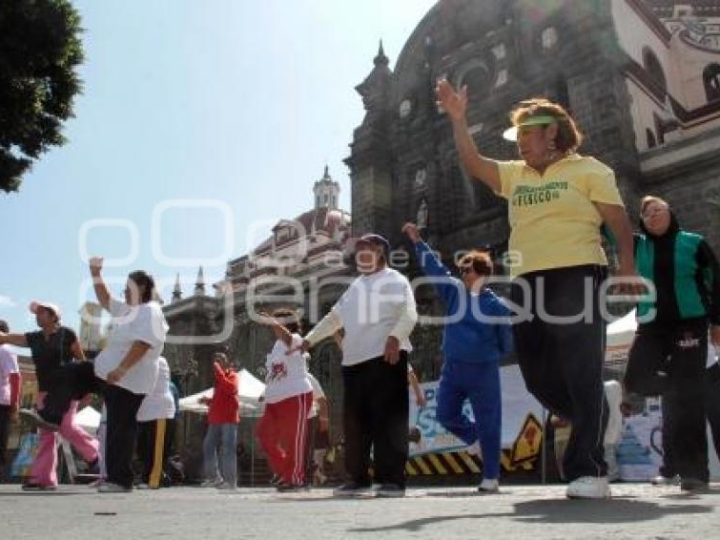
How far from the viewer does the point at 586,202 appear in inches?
137

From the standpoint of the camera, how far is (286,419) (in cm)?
629

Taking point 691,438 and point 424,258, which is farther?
point 424,258

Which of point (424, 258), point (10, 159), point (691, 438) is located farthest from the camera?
point (10, 159)

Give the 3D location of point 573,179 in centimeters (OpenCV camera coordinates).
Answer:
(106, -45, 350)

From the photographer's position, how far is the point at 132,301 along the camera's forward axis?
18.3 feet

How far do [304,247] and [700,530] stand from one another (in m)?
36.8

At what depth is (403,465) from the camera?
14.8ft

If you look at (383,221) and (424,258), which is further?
(383,221)

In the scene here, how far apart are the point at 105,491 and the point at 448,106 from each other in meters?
3.58

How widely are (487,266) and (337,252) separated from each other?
26.0 metres

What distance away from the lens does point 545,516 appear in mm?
2208

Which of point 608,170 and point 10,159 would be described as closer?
point 608,170

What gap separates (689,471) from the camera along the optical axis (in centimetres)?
437

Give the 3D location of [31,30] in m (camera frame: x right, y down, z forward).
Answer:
(-3.84, -2.81, 8.15)

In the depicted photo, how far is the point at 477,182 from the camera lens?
22.9 metres

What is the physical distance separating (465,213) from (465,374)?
58.8 ft

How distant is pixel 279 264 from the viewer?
3668cm

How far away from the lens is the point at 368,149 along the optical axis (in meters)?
25.6

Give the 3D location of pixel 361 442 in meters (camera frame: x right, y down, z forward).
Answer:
(0.01, 1.14, 4.64)

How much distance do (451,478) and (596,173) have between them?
331 inches

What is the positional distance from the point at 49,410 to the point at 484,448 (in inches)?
140

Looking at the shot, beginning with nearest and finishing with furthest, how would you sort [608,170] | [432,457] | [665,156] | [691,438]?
[608,170]
[691,438]
[432,457]
[665,156]
